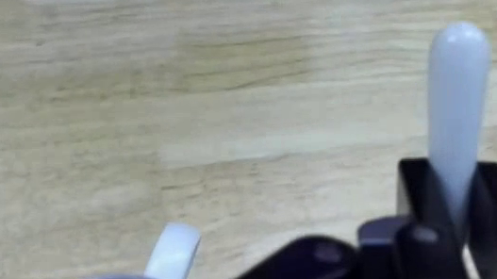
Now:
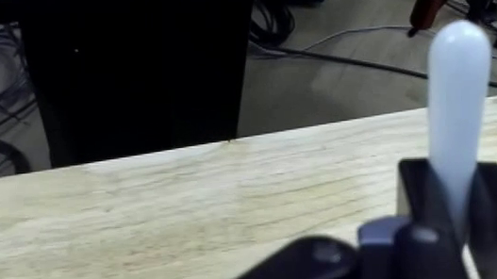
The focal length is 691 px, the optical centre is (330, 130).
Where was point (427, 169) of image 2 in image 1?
on the gripper
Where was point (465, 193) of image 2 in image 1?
on the gripper
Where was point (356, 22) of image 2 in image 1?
out of view
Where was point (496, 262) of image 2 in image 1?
on the gripper
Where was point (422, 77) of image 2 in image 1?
out of view
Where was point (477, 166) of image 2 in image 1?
on the gripper
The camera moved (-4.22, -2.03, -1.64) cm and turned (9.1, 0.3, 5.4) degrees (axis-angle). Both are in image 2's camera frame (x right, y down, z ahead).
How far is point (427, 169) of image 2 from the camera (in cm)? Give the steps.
Match in image 1: it moves with the camera, so can't triangulate
Estimated depth ≈ 16.0 cm
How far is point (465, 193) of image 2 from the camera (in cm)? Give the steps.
Match in image 1: it moves with the camera, so can't triangulate
Estimated depth ≈ 16.4 cm
